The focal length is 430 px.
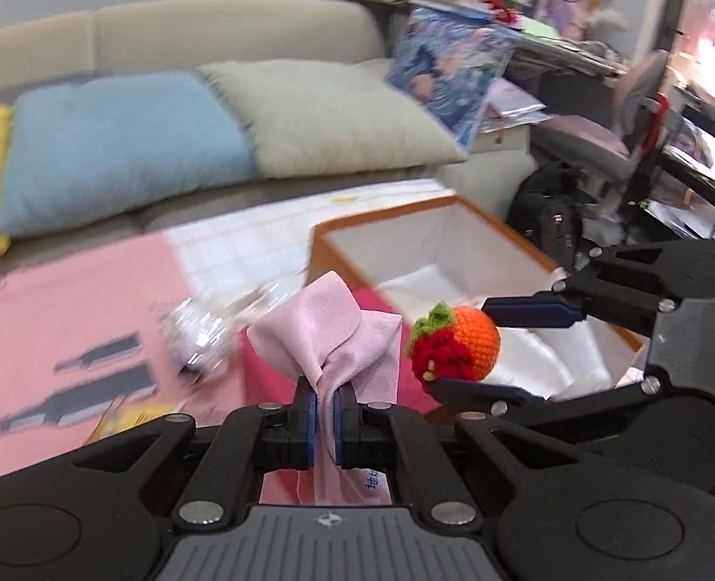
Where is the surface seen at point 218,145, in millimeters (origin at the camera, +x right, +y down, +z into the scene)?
(-212, -225, 612)

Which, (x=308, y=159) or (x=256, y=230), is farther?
(x=308, y=159)

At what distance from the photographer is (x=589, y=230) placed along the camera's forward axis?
1514 millimetres

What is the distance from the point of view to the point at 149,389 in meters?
0.369

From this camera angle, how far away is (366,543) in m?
0.054

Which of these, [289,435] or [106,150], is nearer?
[289,435]

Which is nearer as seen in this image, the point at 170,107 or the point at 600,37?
the point at 170,107

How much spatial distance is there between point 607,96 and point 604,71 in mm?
248

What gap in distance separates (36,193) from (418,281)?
1.764ft

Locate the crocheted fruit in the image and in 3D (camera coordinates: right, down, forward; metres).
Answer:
[465, 350], at (0.051, 0.028, 0.196)

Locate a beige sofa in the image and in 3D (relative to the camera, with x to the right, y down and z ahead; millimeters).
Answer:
(223, 28), at (-390, -788, 1067)

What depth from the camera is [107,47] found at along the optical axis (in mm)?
894

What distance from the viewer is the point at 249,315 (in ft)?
1.305

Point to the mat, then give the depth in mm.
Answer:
(56, 315), 401 mm

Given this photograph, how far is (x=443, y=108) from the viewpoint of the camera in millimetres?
935

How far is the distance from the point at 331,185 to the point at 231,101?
9.54 inches

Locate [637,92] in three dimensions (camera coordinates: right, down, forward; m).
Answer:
(1.005, -0.688, 1.162)

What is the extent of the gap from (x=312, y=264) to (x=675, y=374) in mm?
354

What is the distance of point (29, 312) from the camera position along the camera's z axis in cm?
39.5

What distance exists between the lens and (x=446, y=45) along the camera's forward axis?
2.946 ft
